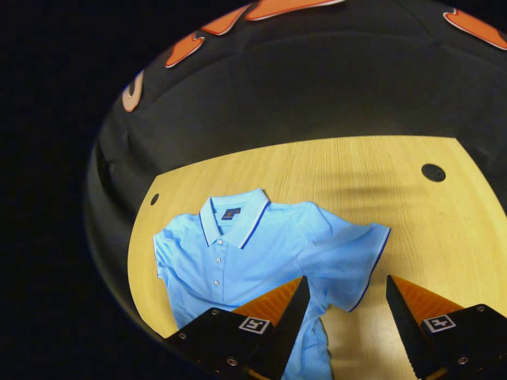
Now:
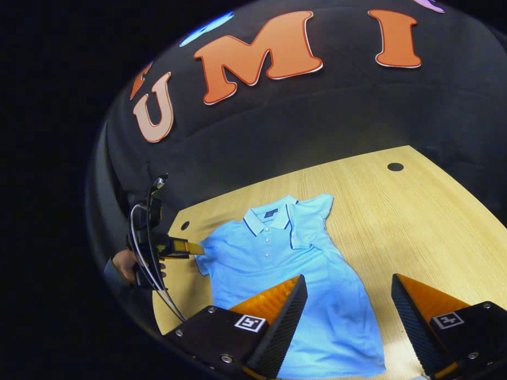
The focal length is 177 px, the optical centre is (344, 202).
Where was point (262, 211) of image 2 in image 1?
[222, 207]
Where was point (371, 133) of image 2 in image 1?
[412, 110]
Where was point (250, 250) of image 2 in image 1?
[200, 266]
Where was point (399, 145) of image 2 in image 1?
[443, 135]
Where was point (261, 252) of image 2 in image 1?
[210, 275]
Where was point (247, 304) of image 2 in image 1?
on the gripper
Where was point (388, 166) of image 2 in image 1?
[423, 169]
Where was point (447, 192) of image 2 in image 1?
[490, 241]
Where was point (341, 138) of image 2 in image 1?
[363, 107]
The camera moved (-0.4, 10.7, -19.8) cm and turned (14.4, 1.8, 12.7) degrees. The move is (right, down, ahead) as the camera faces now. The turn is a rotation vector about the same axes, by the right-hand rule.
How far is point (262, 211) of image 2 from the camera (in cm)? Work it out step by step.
In image 1: (222, 207)
Lens distortion: too large to triangulate
Depth by eye ~ 47.2 cm
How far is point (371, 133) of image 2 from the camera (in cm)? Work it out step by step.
In image 1: (412, 110)
Lens distortion: too large to triangulate
Depth by eye ~ 56.5 cm
